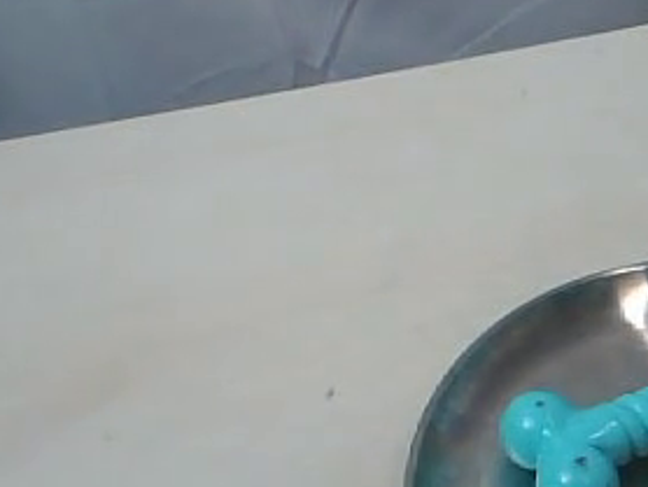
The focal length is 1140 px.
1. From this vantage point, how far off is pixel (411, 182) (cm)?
60.9
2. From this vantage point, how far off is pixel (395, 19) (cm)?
84.1
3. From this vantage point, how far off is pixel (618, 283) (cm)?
51.0
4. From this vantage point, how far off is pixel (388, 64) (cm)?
86.3
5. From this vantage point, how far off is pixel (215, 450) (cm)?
48.3
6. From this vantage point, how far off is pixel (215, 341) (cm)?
53.2
